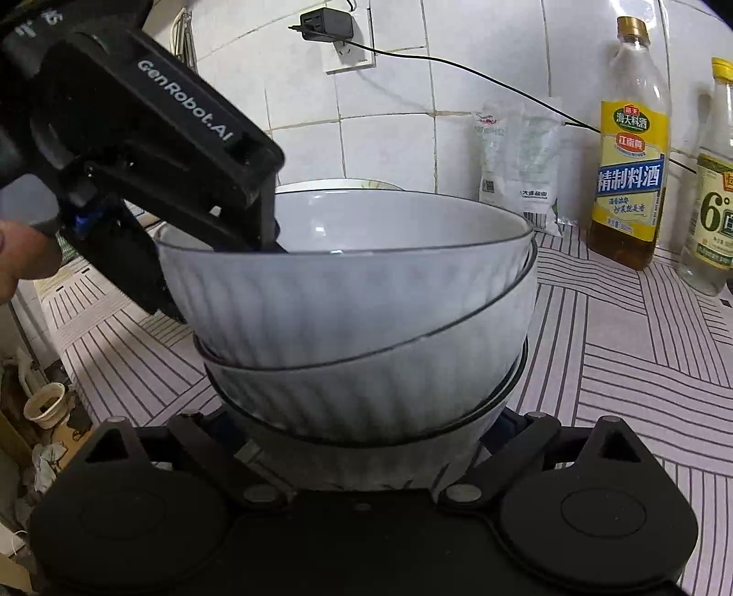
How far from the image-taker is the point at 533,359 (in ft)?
0.59

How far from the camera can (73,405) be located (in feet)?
3.81

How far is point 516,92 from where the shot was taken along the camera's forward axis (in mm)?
303

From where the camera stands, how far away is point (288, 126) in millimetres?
501

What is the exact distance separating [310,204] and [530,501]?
0.478 feet

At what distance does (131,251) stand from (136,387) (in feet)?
0.35

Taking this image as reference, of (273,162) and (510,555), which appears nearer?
(510,555)

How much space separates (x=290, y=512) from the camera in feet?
0.17

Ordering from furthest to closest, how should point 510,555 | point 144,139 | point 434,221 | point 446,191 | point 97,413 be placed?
point 446,191, point 97,413, point 434,221, point 144,139, point 510,555

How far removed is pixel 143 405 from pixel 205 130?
0.17 metres

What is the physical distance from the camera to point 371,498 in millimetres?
57

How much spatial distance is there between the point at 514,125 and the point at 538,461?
359 mm

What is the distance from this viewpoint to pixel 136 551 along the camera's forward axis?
0.04 meters

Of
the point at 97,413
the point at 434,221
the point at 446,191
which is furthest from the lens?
the point at 446,191

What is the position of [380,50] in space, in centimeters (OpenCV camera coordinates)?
(3.0, -36.2, 35.5)

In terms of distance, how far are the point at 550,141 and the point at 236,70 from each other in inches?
21.73

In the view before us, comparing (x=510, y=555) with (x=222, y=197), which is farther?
(x=222, y=197)

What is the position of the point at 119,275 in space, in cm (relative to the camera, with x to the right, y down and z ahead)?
(-11.6, -2.0, 13.4)

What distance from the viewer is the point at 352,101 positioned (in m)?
0.42

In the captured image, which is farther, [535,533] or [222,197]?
[222,197]

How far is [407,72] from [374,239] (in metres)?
0.35

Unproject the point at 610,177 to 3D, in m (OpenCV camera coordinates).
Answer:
(0.246, -0.137, 0.243)

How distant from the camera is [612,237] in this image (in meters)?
0.27
